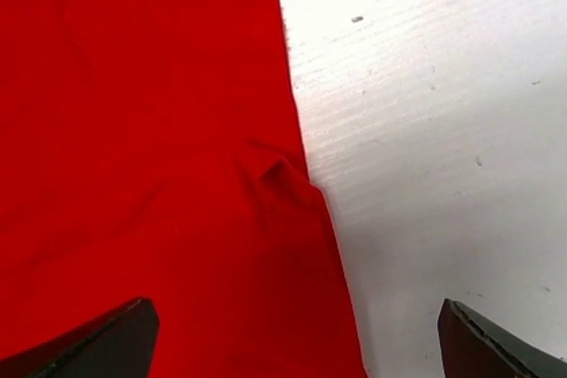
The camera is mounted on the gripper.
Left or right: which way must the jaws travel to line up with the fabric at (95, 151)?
Left.
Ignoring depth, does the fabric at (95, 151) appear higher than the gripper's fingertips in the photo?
Yes.
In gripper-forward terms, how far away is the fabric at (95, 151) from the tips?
Roughly 8.8 cm.
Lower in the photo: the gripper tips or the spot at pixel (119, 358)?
The spot at pixel (119, 358).
